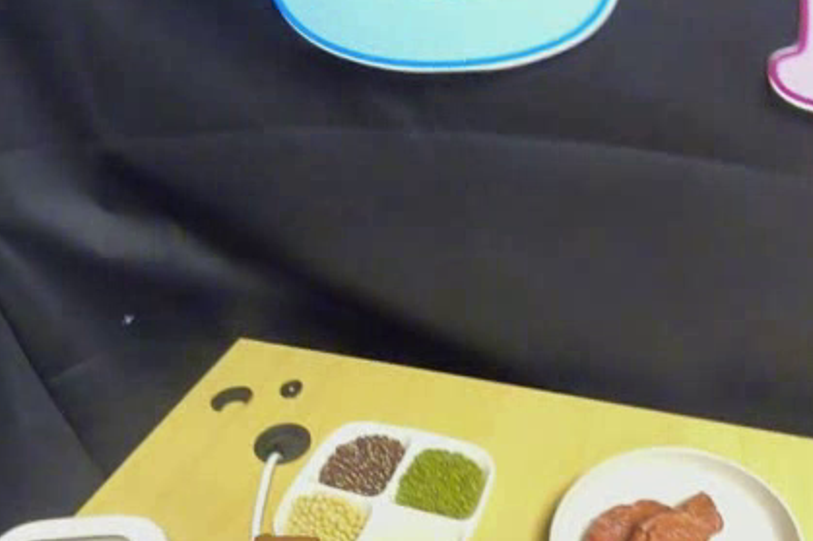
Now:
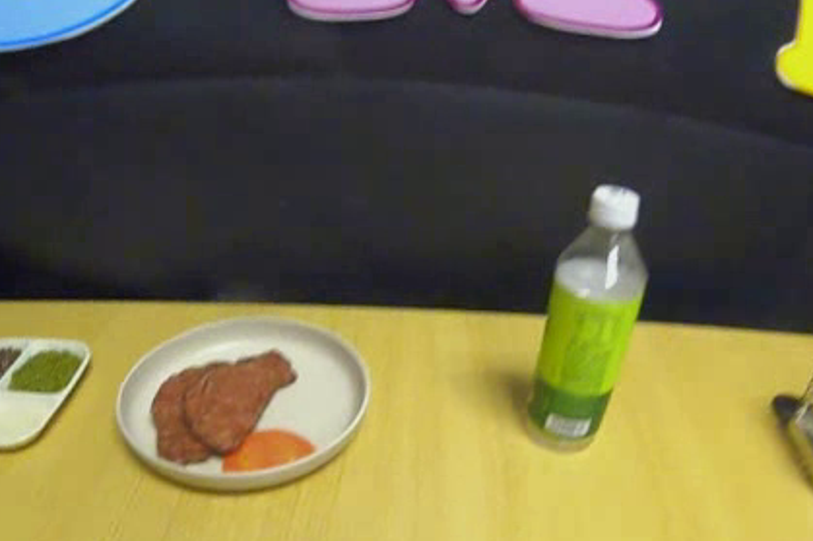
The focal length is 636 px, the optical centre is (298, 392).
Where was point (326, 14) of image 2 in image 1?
[811, 105]
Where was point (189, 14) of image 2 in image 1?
[645, 68]
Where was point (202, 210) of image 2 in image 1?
[622, 297]
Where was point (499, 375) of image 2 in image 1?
out of view
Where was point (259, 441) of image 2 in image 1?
out of view
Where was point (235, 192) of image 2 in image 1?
[664, 285]
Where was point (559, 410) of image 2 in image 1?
out of view
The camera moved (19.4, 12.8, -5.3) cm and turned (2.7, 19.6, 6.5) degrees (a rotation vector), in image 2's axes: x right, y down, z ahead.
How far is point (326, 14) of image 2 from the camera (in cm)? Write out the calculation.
In image 1: (811, 105)
Lens distortion: too large to triangulate
Depth: about 48.7 cm
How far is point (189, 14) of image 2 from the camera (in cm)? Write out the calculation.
In image 1: (645, 68)
Lens distortion: too large to triangulate
Depth: about 49.6 cm
